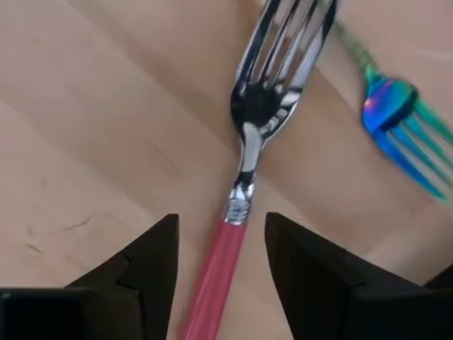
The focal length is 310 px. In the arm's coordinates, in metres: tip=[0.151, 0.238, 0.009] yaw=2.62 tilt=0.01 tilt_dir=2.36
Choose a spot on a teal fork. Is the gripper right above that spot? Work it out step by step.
Teal fork: pixel (402, 117)
Spot straight below the gripper: (222, 200)
Error right in the image ≈ 0.068 m
Error up in the image ≈ 0.034 m
Image right, in the arm's axes = (cos(yaw), sin(yaw)) = (cos(2.62), sin(2.62)) = (-0.867, 0.498)
Image up, in the arm's axes = (-sin(yaw), cos(yaw)) = (-0.498, -0.867)
Move = error right × image right + error up × image up = 0.068 × (-0.867, 0.498) + 0.034 × (-0.498, -0.867) = (-0.076, 0.004) m
Goal = tip + move = (0.151, 0.238) + (-0.076, 0.004) = (0.075, 0.242) m
Distance to move = √((-0.076)² + 0.004²) = 0.076 m
Lined up (within 0.02 m)? 0.076 ≥ 0.02, so no
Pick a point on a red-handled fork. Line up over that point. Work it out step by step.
Red-handled fork: pixel (245, 142)
Spot straight below the gripper: (222, 200)
Error right in the image ≈ 0.008 m
Error up in the image ≈ 0.026 m
Image right, in the arm's axes = (cos(yaw), sin(yaw)) = (cos(2.62), sin(2.62)) = (-0.867, 0.498)
Image up, in the arm's axes = (-sin(yaw), cos(yaw)) = (-0.498, -0.867)
Move = error right × image right + error up × image up = 0.008 × (-0.867, 0.498) + 0.026 × (-0.498, -0.867) = (-0.020, -0.019) m
Goal = tip + move = (0.151, 0.238) + (-0.020, -0.019) = (0.131, 0.219) m
Distance to move = √((-0.020)² + (-0.019)²) = 0.028 m
Lined up before moving (within 0.02 m)? 0.028 ≥ 0.02, so no
